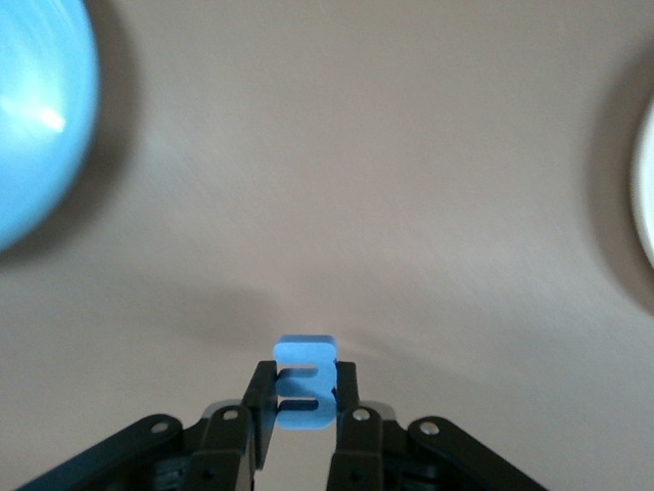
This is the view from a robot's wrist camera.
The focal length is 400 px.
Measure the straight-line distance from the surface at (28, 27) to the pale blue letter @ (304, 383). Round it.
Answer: 9 in.
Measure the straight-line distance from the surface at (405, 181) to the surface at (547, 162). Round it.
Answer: 3 in.
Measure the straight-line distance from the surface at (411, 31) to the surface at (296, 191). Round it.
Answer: 4 in.
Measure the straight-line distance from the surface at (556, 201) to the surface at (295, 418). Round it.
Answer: 7 in.
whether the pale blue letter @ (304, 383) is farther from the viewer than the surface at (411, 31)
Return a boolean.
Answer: False
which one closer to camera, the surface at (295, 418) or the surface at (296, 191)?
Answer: The surface at (295, 418).
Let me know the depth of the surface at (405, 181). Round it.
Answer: 9 in.
